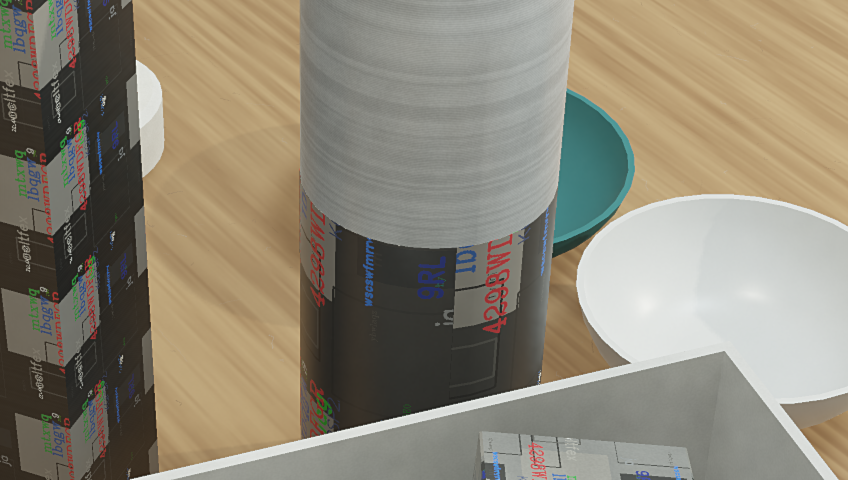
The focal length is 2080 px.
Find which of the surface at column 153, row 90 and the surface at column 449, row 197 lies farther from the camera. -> the surface at column 153, row 90
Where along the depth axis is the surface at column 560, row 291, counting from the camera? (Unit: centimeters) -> 91.1 centimetres
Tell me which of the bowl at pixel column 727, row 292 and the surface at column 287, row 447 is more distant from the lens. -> the bowl at pixel column 727, row 292
